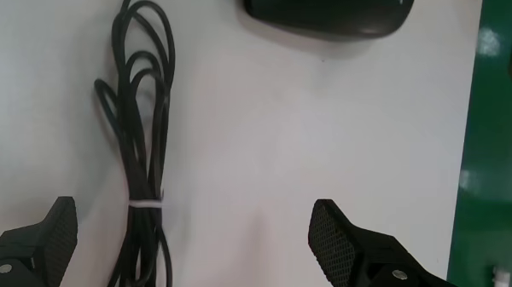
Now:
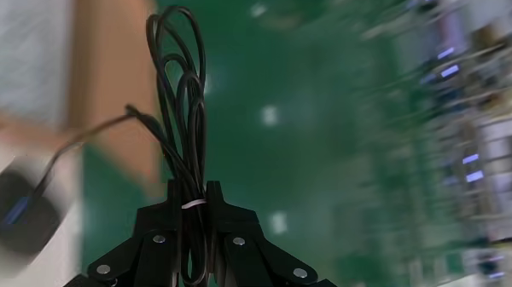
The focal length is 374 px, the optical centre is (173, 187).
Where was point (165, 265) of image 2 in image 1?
on the gripper
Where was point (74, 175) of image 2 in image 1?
[470, 19]
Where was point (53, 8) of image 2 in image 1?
out of view
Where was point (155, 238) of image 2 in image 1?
on the gripper
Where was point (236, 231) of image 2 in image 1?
on the gripper
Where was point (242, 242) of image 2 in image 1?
on the gripper
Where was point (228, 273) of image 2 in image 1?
on the gripper
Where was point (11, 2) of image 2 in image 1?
out of view
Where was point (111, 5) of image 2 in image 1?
out of view
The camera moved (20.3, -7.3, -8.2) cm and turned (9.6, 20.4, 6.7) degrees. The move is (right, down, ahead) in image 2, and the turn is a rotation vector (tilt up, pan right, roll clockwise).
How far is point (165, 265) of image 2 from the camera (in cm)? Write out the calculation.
Same point in image 1: it moves with the camera, so can't triangulate
Depth ≈ 10.1 cm
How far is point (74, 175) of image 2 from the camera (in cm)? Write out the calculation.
Same point in image 1: (470, 19)
Lens distortion: small
With the camera's turn undone = (470, 19) rotated by (-9.6, -20.4, -6.7) degrees = (273, 92)
Parallax in x = 273 - 74 = 199 px
Pixels from centre = 273 - 173 = 100 px
Depth = (focal length × move right - pixels from centre × move ahead) / parallax = (374 × 20.3 - 100 × (-8.2)) / 199 = (7592.2 - (-820)) / 199 = 8412.2 / 199 = 42.3 cm
